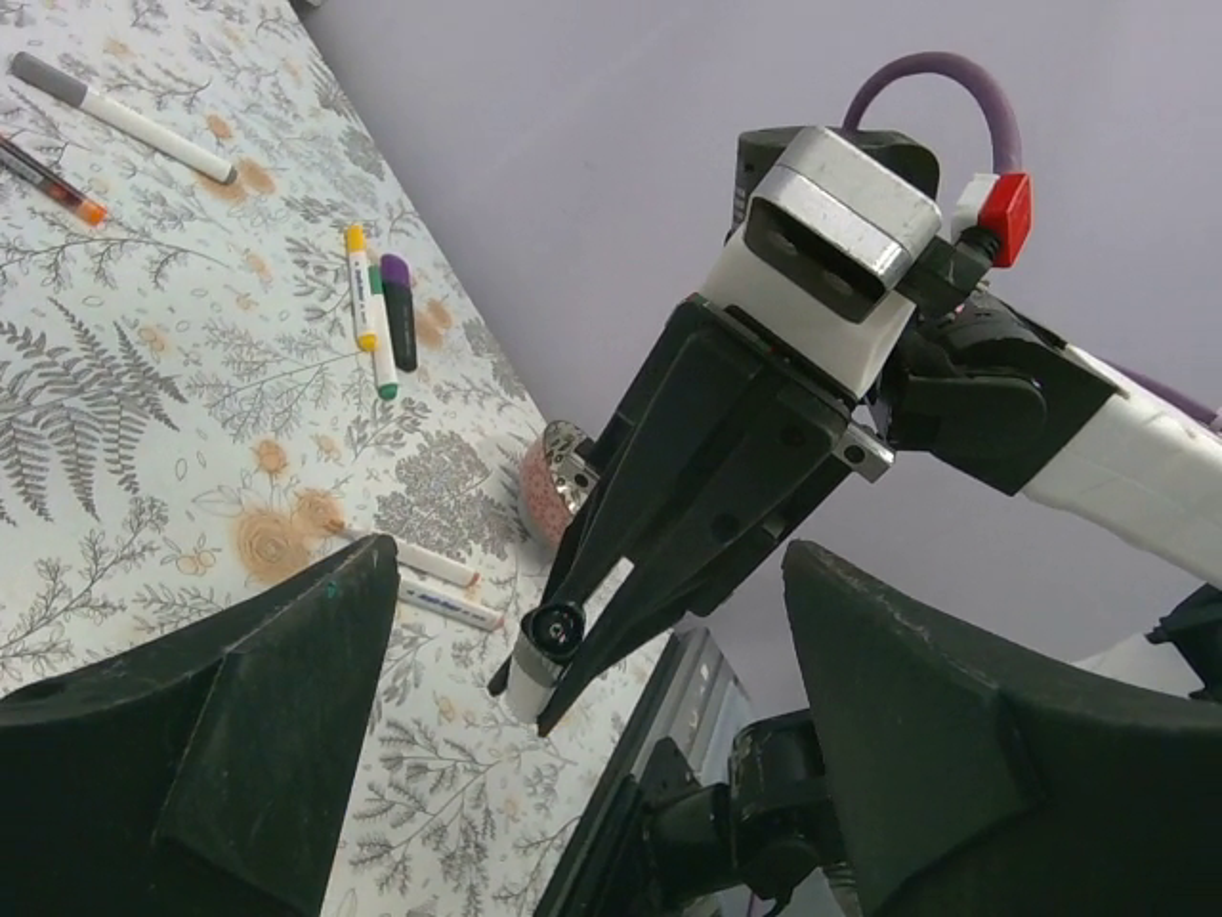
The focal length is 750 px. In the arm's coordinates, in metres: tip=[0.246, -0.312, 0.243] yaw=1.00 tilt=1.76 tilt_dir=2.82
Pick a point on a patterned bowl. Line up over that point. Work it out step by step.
Patterned bowl: pixel (545, 507)
Spot straight below the gripper: (4, 902)
Gap right in the image ≈ 0.153 m
Gap up in the image ≈ 0.324 m
Image right, in the arm's axes = (cos(yaw), sin(yaw)) = (cos(1.00), sin(1.00)) = (0.540, 0.841)
Image up, in the arm's axes = (-sin(yaw), cos(yaw)) = (-0.841, 0.540)
Move = gap right · image right + gap up · image up = 0.153 · (0.540, 0.841) + 0.324 · (-0.841, 0.540) = (-0.190, 0.304) m
New position = tip + move = (0.246, -0.312) + (-0.190, 0.304) = (0.056, -0.008) m
Distance to move = √((-0.190)² + 0.304²) = 0.358 m
Lined up before moving (within 0.02 m)? 0.358 ≥ 0.02, so no
